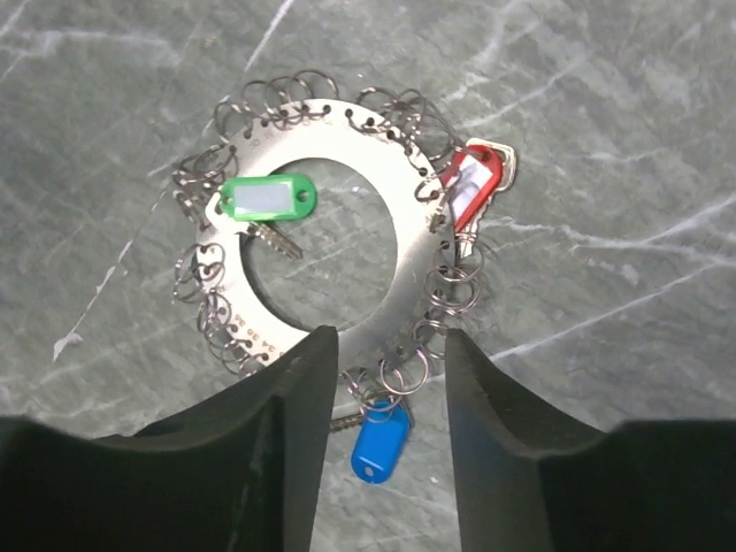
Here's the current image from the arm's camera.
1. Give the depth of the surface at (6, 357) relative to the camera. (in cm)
about 35.5 cm
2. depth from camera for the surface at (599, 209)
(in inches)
about 7.9 in
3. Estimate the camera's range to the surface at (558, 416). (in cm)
about 7.7 cm
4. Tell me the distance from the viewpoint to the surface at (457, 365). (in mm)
about 110 mm
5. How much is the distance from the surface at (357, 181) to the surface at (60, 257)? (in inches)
about 8.0 in
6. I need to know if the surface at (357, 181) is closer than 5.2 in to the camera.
no
